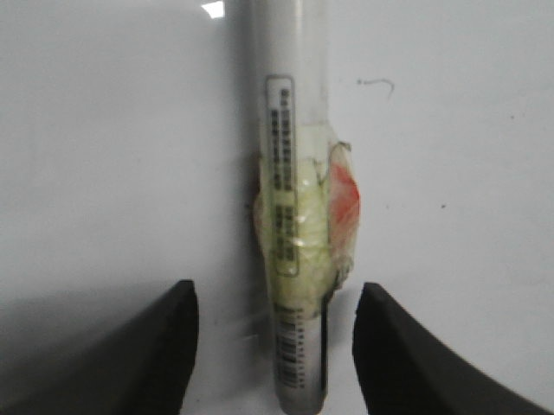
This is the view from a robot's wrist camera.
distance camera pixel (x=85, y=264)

10.7 cm

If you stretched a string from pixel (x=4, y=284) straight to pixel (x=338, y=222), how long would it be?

8.1 cm

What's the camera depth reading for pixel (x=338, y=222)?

10.2 cm

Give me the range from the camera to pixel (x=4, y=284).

10.3 cm

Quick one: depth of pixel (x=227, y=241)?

11.6 cm

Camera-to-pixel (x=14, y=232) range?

9.9 cm

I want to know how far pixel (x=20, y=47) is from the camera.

8.6 cm

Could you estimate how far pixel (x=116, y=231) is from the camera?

10.6 cm

